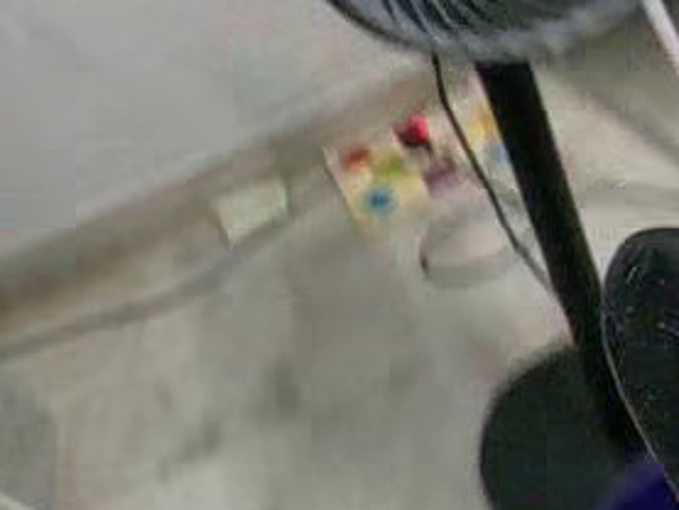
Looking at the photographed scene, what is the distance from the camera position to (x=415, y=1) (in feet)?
1.827

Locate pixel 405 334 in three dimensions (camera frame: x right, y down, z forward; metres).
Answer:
(0.073, 0.091, 1.178)

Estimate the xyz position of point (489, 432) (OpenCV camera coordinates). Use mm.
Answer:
(146, 177, 1030)

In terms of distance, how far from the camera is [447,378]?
1111mm

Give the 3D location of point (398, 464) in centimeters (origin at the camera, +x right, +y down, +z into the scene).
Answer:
(5.8, 21.5, 105.5)

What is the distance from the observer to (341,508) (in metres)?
1.040

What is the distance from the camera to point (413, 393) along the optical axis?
111.4 centimetres

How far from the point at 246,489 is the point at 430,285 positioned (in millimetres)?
325

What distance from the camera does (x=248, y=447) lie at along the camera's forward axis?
1144 mm

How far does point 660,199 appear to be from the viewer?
3.923ft

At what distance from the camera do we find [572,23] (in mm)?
572

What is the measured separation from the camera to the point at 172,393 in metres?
1.250

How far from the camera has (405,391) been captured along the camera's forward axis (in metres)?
1.121
